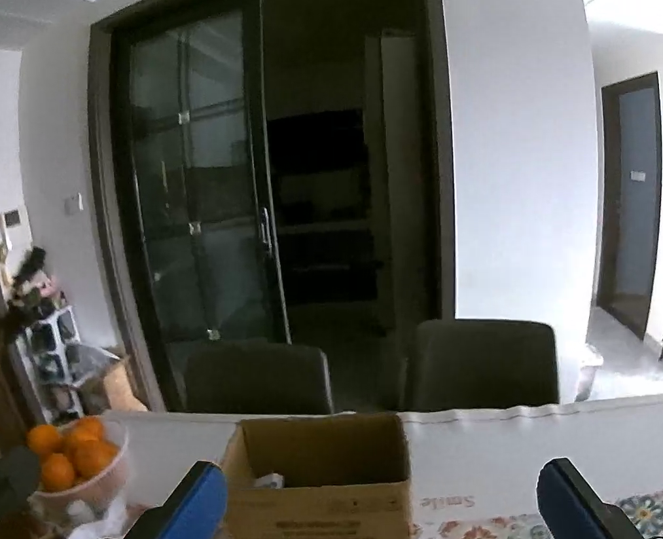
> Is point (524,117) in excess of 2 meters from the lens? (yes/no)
No.
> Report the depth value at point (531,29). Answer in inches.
49 inches.
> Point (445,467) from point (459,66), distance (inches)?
54 inches.
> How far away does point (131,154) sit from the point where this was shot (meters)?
1.72 meters.
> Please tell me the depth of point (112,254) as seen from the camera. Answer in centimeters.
174 centimeters.
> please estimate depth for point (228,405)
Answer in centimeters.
89 centimeters.
